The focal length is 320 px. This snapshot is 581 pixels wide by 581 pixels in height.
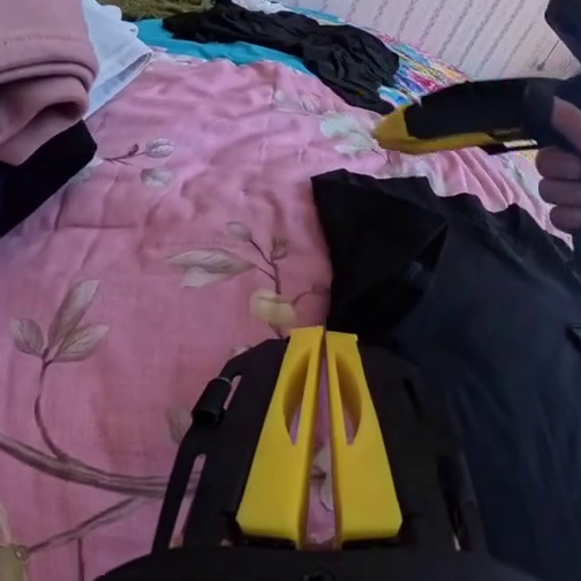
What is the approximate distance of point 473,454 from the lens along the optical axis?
0.163 m

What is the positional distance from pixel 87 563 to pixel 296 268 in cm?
19.9

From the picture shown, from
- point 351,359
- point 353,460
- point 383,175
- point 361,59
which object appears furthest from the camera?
point 361,59

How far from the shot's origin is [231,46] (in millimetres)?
500

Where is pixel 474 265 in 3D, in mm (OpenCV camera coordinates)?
(173, -27, 276)

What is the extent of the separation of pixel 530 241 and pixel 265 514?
428 mm

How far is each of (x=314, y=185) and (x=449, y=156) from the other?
26.9 cm

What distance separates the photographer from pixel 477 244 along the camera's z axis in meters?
0.299

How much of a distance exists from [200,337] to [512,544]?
23.2 centimetres

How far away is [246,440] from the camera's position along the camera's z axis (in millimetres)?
75

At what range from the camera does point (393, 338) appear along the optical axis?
0.203 m

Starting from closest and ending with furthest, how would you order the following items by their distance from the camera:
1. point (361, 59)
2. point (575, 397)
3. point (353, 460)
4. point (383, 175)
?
point (353, 460) → point (575, 397) → point (383, 175) → point (361, 59)

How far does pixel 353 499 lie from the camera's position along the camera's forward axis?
0.193ft

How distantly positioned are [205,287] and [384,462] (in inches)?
5.74

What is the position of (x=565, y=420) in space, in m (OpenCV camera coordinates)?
(0.232, 0.105, 0.195)

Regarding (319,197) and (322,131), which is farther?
(322,131)

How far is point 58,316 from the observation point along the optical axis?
15.4cm

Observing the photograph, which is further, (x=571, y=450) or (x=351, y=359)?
(x=571, y=450)

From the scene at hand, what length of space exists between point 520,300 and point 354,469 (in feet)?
0.957

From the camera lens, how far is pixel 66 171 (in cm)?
19.8

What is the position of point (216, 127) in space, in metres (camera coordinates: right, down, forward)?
(-0.075, -0.159, 0.295)

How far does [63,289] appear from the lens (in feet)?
0.540
